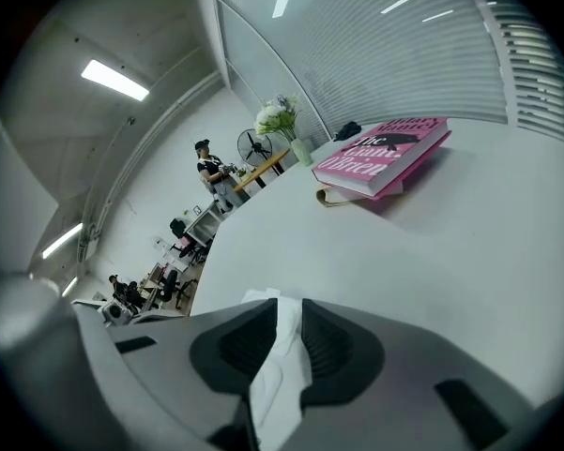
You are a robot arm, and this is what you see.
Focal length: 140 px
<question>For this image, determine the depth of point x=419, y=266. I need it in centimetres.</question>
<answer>About 11 centimetres from the camera.</answer>
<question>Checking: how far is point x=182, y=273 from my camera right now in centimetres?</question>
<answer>Its depth is about 343 centimetres.</answer>
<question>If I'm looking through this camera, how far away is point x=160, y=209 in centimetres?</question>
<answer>Somewhere near 307 centimetres.</answer>
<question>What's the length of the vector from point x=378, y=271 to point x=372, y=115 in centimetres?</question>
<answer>roughly 82 centimetres</answer>
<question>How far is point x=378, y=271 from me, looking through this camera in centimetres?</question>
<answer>14 centimetres.</answer>
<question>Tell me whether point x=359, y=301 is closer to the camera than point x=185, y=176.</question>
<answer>yes</answer>
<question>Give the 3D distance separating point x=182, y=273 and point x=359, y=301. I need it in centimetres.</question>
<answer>455 centimetres</answer>
